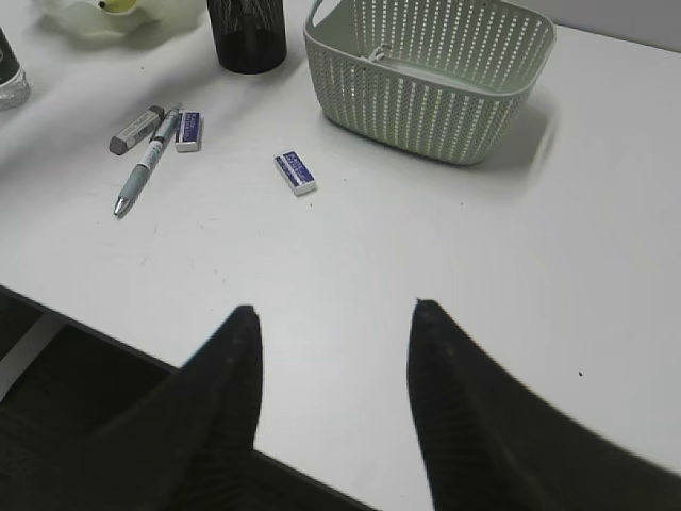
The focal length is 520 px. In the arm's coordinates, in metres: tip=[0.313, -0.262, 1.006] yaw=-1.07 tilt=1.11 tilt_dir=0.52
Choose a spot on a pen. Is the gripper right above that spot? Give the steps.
Pen: pixel (144, 176)
Where the gripper would land: below the image
Error right in the image: about -0.169 m
Error up in the image: about 0.273 m
Image right, in the arm's axes = (cos(yaw), sin(yaw)) = (cos(-1.07), sin(-1.07)) = (0.480, -0.877)
Image up, in the arm's axes = (-sin(yaw), cos(yaw)) = (0.877, 0.480)
Move = error right * image right + error up * image up = -0.169 * (0.480, -0.877) + 0.273 * (0.877, 0.480) = (0.158, 0.279) m
Goal = tip + move = (0.313, -0.262) + (0.158, 0.279) = (0.471, 0.017) m
Distance to move = sqrt(0.158^2 + 0.279^2) = 0.321 m
Lined up (within 0.02 m)? 0.321 >= 0.02, so no
